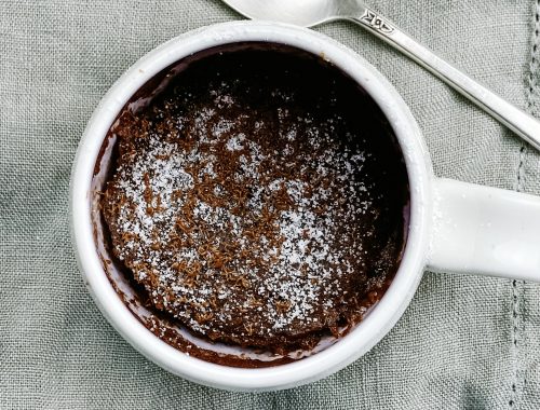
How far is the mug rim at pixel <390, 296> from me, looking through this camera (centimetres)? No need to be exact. 29 cm
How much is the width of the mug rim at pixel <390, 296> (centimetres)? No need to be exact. 9 cm
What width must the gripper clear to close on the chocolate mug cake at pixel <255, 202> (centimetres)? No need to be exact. 8 cm
